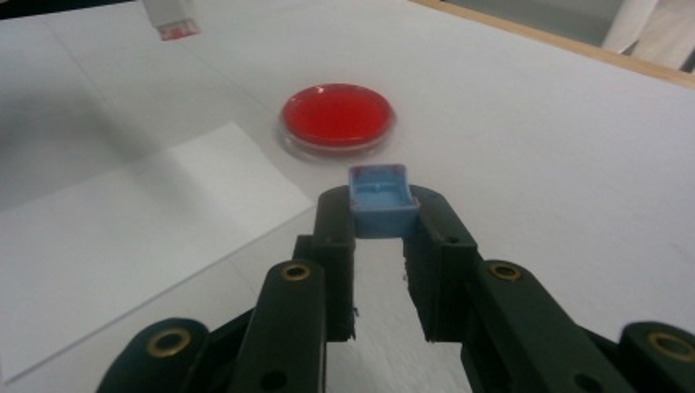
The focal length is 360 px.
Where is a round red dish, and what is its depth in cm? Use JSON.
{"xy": [338, 115], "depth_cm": 24.6}
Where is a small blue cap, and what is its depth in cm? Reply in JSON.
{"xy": [377, 197], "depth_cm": 9.4}
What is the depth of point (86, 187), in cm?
20.9
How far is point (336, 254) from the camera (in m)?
0.073
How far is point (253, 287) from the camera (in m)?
0.164
